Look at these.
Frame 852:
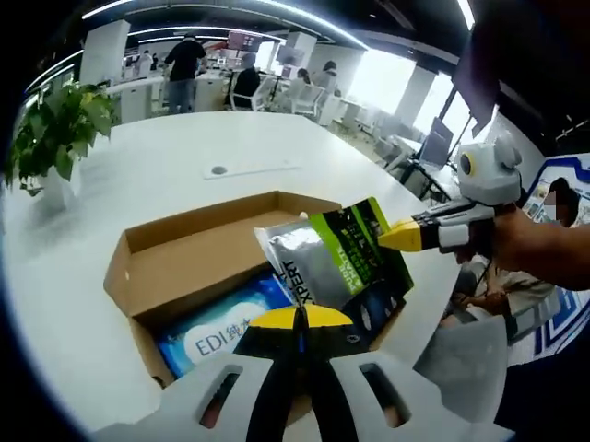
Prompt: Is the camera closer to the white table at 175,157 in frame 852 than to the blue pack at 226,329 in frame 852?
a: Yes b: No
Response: b

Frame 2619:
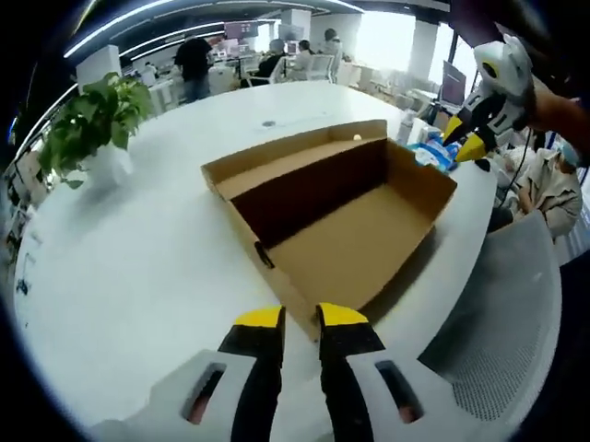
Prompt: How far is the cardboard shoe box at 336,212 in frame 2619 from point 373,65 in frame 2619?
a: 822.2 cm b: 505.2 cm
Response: b

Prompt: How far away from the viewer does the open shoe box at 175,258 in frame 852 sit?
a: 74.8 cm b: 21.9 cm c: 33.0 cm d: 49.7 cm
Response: b

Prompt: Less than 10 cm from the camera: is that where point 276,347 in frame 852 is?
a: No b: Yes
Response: b

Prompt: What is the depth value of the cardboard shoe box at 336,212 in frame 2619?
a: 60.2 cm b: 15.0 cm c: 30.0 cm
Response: c

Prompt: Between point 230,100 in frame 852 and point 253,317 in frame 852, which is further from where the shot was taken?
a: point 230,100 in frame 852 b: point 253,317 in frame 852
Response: a

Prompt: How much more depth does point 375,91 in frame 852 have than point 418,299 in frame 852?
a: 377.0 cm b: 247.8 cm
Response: a

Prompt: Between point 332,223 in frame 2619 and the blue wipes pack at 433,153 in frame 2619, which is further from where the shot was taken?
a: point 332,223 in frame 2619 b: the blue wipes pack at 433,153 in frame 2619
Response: b

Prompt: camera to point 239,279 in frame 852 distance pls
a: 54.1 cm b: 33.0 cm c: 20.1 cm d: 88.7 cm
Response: c

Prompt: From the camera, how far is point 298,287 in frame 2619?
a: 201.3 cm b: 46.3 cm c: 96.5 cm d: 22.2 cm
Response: d

